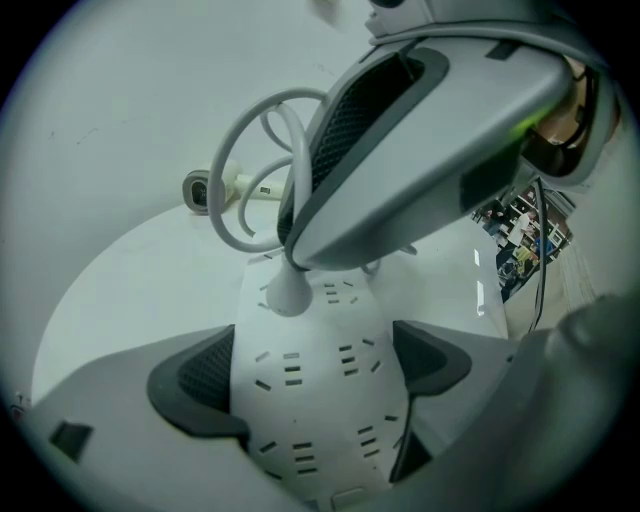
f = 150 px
Straight-line distance, point column 355, row 305 to the white plug @ column 288, row 293: 5 cm.
For point column 387, row 293 versus point column 271, row 356, closer to the camera is point column 271, row 356.
Point column 329, row 167 and point column 224, row 176 are 22 cm apart.
